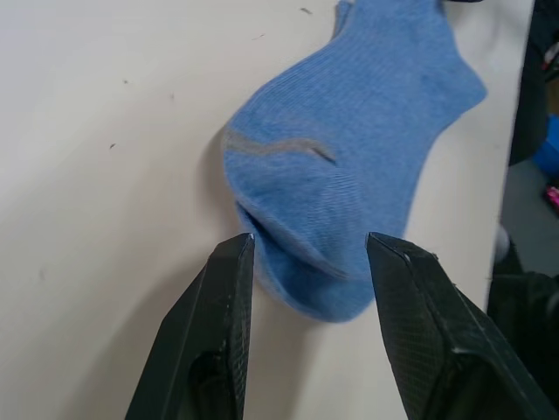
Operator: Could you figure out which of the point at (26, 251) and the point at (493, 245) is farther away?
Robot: the point at (493, 245)
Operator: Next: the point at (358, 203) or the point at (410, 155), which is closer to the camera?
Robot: the point at (358, 203)
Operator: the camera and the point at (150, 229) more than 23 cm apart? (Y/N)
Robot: N
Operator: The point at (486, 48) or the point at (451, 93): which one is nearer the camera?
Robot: the point at (451, 93)
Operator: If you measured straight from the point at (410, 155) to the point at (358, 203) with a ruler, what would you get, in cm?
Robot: 6.6 cm
